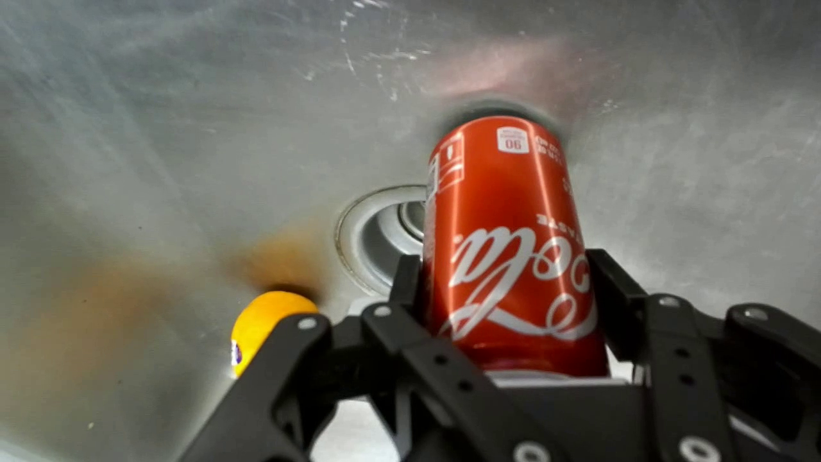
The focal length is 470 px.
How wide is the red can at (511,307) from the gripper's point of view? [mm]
~51mm
